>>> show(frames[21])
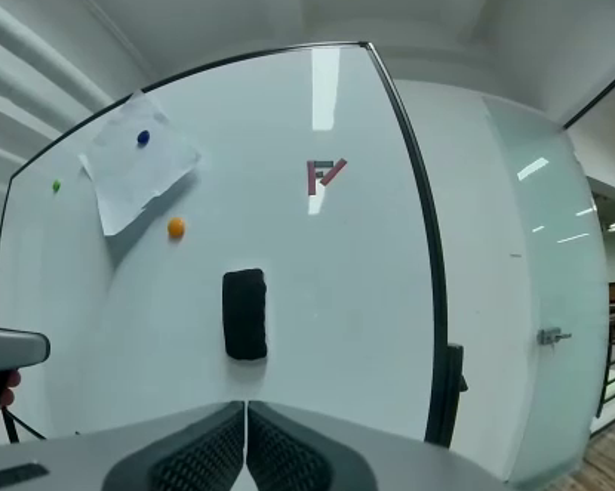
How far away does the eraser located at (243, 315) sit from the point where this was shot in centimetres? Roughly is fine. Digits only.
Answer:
27
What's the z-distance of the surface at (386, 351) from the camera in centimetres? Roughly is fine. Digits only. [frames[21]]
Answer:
28
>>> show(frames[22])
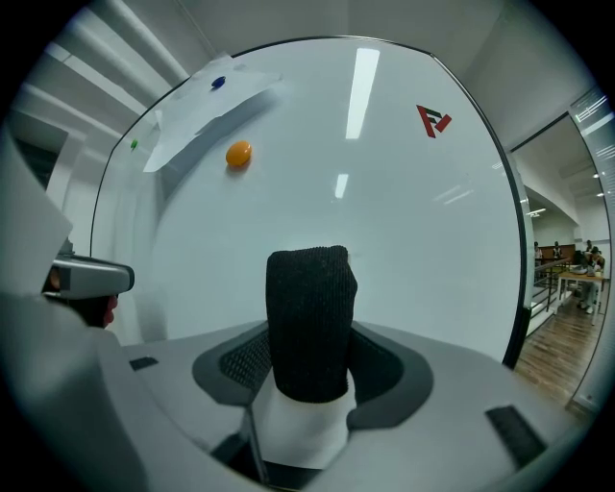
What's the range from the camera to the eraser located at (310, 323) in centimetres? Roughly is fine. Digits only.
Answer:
8
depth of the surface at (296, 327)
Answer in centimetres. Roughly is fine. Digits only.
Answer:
8
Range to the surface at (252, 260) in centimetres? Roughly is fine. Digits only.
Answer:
12
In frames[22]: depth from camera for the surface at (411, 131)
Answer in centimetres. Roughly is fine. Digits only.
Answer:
11
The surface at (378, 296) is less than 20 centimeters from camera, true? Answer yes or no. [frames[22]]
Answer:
yes
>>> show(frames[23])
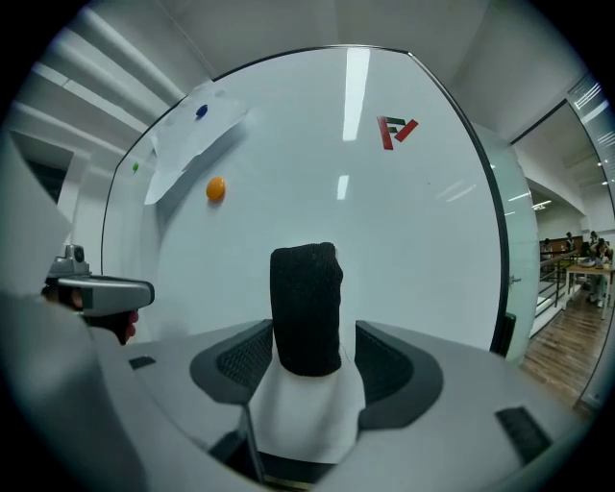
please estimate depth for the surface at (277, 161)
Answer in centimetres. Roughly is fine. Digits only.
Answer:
15
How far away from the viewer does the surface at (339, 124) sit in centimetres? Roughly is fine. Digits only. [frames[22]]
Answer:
12
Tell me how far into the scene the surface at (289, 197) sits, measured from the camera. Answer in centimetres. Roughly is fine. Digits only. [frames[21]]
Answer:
33
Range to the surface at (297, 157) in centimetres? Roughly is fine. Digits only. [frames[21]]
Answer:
34
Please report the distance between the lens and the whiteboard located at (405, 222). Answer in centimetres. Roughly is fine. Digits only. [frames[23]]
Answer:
13
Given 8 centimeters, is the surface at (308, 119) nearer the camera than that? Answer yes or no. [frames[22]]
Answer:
no
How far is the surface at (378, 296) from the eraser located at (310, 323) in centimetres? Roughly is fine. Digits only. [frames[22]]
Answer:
6
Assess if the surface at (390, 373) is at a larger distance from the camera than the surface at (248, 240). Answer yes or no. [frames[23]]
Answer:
no
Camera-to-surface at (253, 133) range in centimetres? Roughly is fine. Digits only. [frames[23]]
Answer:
16
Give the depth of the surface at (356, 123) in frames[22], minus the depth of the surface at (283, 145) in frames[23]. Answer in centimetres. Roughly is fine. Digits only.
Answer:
-3
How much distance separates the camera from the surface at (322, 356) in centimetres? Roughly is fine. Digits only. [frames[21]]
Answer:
27
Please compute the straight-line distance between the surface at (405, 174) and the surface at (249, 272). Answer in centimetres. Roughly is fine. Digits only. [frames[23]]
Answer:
20
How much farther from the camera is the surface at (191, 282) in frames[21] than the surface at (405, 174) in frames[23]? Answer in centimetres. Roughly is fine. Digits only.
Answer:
16
